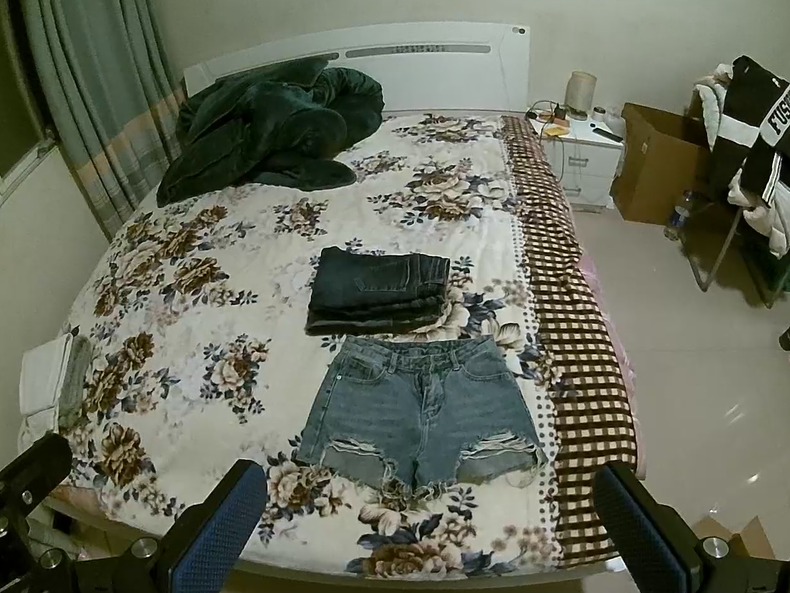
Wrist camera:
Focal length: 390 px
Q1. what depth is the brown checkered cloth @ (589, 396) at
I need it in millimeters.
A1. 807 millimeters

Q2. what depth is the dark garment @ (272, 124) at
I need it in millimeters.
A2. 1206 millimeters

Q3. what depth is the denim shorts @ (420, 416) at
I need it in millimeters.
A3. 801 millimeters

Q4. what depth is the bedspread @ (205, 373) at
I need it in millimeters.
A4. 883 millimeters

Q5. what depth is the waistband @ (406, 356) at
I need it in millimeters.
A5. 885 millimeters

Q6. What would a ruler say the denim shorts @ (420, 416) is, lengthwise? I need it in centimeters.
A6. 47.1 centimeters

